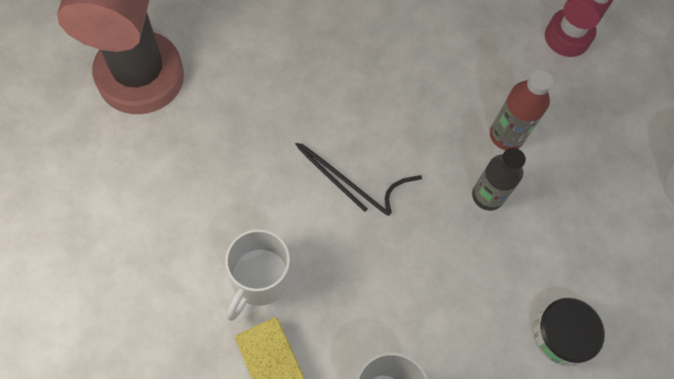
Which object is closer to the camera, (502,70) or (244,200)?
(244,200)

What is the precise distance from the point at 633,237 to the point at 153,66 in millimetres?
724

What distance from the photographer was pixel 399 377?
889mm

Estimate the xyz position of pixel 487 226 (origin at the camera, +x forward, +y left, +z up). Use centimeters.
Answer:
(99.2, -21.4, -5.3)

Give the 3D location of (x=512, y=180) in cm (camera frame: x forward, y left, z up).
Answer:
(91.1, -22.9, 1.2)

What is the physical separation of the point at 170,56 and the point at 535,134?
556 mm

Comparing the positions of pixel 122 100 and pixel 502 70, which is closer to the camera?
pixel 122 100

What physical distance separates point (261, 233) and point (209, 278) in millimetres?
110

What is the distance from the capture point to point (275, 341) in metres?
0.883

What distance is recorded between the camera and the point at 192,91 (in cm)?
104.7

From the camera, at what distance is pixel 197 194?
0.985 metres

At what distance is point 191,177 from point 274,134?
0.137m

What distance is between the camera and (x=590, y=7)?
3.287 ft

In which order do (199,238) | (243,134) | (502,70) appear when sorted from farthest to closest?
(502,70)
(243,134)
(199,238)

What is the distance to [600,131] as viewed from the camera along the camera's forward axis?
1.061 m

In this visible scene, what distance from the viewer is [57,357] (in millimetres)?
890

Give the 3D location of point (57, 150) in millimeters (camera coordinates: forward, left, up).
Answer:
(999, 399, 56)

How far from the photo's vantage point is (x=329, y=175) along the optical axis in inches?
39.38

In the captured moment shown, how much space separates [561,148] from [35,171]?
763 millimetres

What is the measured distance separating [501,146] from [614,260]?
226 millimetres

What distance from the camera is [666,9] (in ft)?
3.792

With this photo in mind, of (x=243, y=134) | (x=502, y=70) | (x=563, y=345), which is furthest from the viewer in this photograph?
(x=502, y=70)

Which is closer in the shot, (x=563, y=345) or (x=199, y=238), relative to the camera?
(x=563, y=345)
